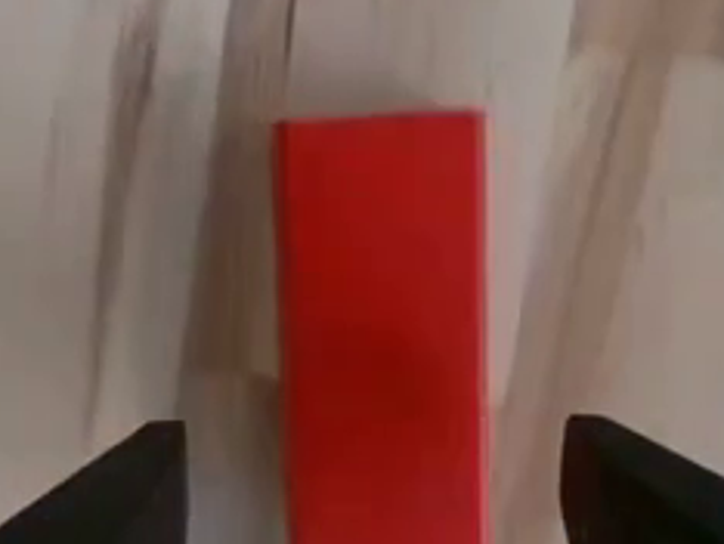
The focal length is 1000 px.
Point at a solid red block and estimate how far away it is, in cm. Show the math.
Position in the image: (379, 174)
Endpoints: (286, 417), (487, 414)
Apparent size = sqrt((487 - 286)**2 + (417 - 414)**2) = 201 px
Physical size ~ 2.4 cm
Distance from the camera = focal length * physical size / apparent size = 1000 * 2.4 / 201 = 11.9 cm
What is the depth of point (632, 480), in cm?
8.7
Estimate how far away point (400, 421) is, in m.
0.119
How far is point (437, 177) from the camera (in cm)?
11.6
